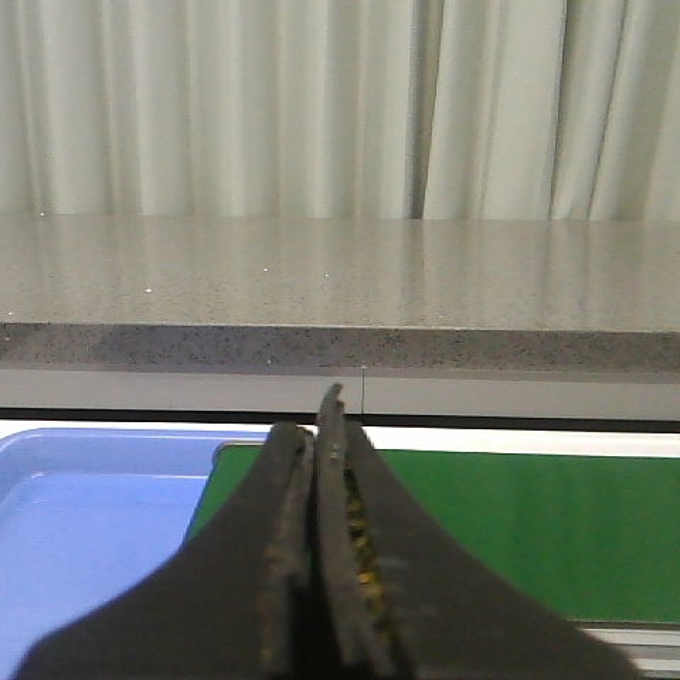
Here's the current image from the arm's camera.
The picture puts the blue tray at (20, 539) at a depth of 44.3 centimeters.
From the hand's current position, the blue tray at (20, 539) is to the left.
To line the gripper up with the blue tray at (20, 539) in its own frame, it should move 18.3 centimeters left and 21.7 centimeters down.
